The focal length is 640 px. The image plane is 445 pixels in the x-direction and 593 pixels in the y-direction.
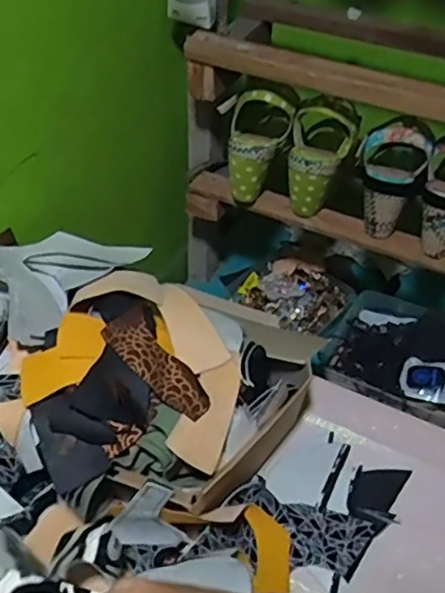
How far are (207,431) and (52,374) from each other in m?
0.150

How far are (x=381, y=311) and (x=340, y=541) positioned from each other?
456 mm

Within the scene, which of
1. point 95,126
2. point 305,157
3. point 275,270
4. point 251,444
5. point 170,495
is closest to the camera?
point 170,495

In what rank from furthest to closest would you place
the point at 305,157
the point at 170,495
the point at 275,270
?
the point at 275,270 → the point at 305,157 → the point at 170,495

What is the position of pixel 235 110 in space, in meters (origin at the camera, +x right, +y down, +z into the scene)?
(0.017, -0.249, 0.852)

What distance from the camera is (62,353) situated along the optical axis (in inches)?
22.91

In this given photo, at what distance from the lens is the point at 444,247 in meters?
0.774

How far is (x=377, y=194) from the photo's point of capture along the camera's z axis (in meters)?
0.761

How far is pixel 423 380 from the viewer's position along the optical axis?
2.874 feet

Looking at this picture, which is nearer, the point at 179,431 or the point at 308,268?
the point at 179,431

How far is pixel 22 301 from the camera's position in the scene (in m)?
0.584

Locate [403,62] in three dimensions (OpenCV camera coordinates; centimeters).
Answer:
(24.9, -32.0, 87.7)

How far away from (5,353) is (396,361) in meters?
0.555

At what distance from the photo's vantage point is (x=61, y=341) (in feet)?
1.935

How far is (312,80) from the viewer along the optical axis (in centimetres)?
72.9

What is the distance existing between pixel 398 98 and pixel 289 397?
0.349 m

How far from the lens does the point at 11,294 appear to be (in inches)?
22.89

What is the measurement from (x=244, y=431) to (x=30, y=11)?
479mm

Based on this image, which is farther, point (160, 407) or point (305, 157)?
point (305, 157)

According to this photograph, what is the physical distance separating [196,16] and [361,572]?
66.3 centimetres

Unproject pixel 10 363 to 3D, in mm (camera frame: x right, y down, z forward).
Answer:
(-199, 63, 595)

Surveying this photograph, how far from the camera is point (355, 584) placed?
24.02 inches

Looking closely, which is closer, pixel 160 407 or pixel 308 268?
pixel 160 407
